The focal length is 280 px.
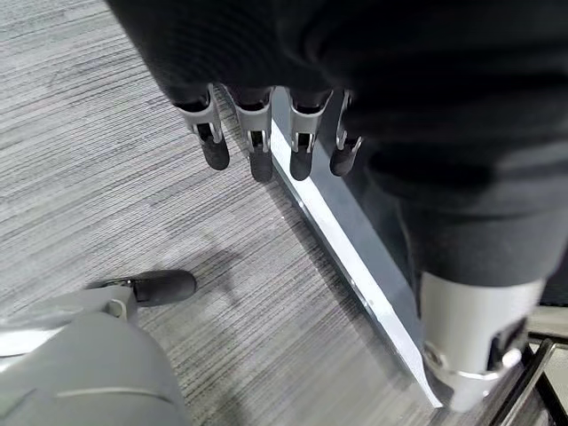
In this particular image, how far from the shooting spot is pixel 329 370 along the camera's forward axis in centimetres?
57.5

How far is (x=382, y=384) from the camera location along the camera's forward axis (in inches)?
23.47

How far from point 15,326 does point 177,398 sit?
136 millimetres

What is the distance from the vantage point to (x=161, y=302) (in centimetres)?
50.1

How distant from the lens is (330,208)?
1.630 feet

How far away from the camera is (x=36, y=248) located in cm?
49.1

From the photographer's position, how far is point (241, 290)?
558mm

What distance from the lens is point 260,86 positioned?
7.6 cm

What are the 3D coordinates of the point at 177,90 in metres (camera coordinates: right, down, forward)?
(-0.039, -0.048, 0.097)

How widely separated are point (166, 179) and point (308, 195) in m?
0.289

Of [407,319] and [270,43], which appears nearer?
[270,43]

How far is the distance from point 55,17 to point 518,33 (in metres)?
0.812

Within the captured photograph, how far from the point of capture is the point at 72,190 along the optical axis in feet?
1.697

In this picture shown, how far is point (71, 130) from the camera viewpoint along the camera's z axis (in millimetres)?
531

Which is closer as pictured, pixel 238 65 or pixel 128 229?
pixel 238 65

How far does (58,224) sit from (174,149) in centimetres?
24.9

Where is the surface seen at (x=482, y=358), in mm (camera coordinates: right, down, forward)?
(55, 37, 80)

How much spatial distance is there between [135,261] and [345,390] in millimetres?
491

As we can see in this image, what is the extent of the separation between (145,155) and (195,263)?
23.6cm

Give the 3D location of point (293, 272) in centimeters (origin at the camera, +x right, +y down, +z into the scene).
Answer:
(0.7, 9.1, 58.6)

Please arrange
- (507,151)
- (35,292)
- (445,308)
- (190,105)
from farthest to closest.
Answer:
1. (35,292)
2. (190,105)
3. (445,308)
4. (507,151)

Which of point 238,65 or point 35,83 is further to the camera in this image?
point 35,83

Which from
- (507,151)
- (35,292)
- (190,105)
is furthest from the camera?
(35,292)
